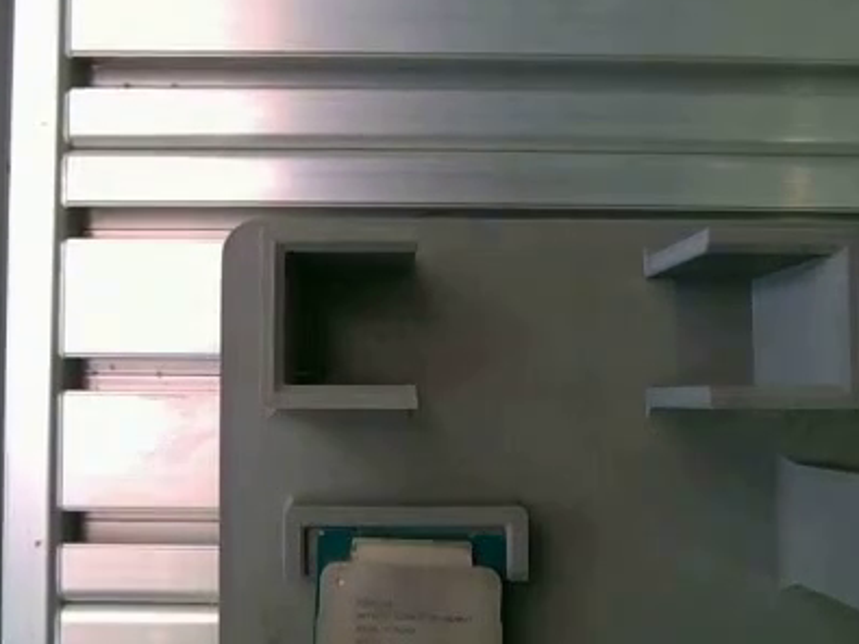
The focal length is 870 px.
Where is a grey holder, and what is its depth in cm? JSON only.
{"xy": [766, 294], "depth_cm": 21.1}
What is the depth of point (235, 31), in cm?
22.9
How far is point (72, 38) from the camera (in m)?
0.229
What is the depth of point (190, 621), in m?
0.223
